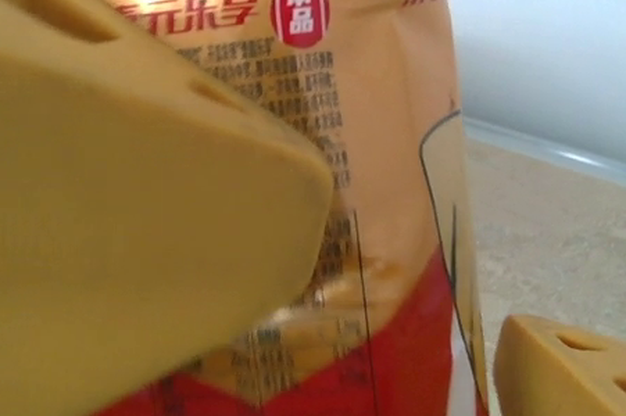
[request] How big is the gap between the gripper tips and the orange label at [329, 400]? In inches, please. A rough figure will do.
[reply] 1
